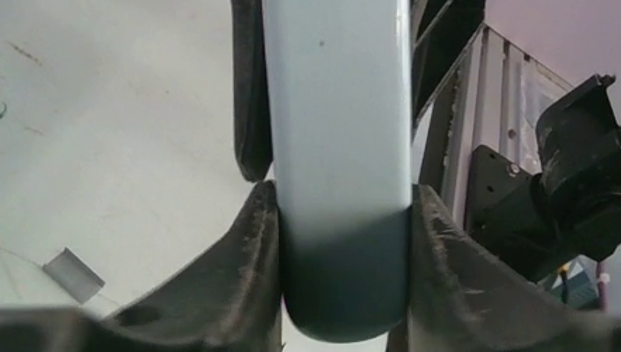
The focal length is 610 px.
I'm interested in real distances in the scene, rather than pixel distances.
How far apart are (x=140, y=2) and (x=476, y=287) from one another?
1.295ft

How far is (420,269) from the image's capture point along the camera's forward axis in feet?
0.329

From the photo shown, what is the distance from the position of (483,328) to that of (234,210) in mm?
310

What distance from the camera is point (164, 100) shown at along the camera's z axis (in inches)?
15.30

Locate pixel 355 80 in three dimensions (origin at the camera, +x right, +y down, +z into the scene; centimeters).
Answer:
(0.9, -1.8, 11.5)

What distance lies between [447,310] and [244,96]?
0.095m

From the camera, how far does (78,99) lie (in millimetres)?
358

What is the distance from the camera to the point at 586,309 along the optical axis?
46.7 cm

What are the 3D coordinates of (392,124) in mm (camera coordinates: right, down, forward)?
(16, -10, 117)

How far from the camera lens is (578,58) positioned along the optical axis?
668 mm

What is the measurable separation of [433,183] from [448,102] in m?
0.114

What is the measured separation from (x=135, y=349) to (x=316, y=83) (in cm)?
7.8

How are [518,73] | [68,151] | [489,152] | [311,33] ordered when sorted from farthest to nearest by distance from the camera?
[518,73], [489,152], [68,151], [311,33]

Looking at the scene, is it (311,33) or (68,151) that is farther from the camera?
(68,151)

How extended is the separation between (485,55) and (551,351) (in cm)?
63.0

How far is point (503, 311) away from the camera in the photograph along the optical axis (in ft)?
0.240

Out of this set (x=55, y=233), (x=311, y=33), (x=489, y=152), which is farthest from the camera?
(x=489, y=152)

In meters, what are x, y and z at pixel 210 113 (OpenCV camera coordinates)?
(-0.065, -0.042, 0.401)

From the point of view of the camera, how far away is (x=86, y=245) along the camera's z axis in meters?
0.313

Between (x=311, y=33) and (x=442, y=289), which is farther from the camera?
(x=311, y=33)

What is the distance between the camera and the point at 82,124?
350 millimetres

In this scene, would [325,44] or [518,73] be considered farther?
[518,73]

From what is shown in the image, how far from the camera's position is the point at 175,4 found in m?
0.442
